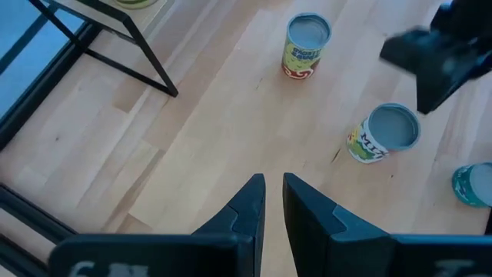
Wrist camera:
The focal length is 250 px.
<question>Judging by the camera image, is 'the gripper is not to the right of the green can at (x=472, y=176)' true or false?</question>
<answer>true</answer>
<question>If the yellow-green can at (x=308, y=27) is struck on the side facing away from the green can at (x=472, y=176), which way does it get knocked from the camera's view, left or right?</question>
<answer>right</answer>
